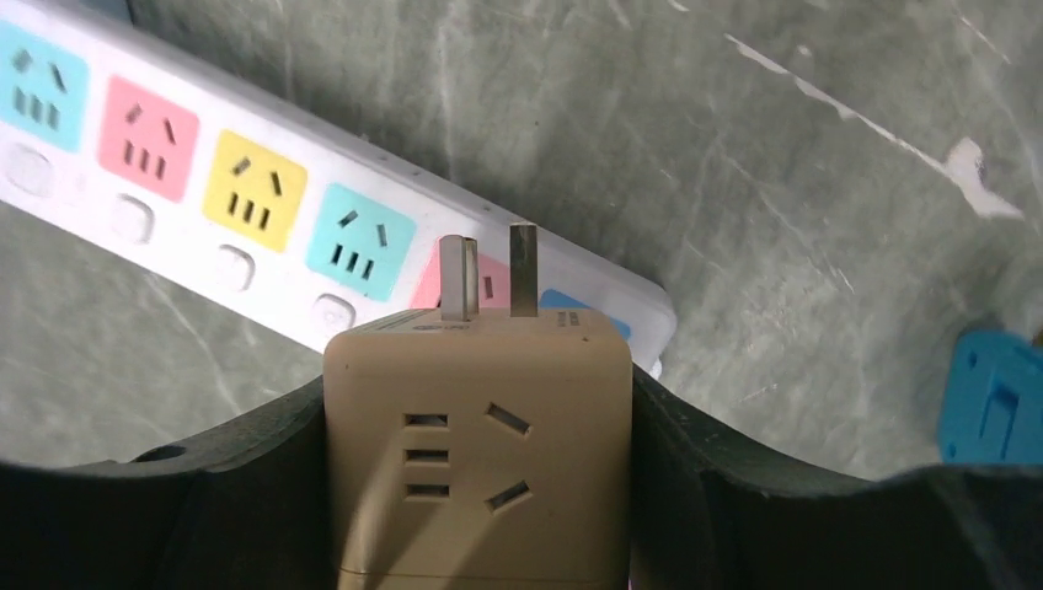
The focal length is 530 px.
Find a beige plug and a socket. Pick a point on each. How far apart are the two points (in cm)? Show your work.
Beige plug: at (481, 491), depth ≈ 9.4 cm
Socket: at (186, 183), depth ≈ 19.1 cm
Difference in the image plane ≈ 13.7 cm
Depth difference = 19.1 − 9.4 = 9.7 cm
Total distance = √(difference in the image plane² + depth difference²) = √(13.7² + 9.7²) = 16.8 cm
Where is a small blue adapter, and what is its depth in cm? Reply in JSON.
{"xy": [991, 401], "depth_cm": 17.0}
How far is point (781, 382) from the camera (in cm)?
21.2
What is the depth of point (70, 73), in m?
0.183
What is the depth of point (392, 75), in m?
0.212
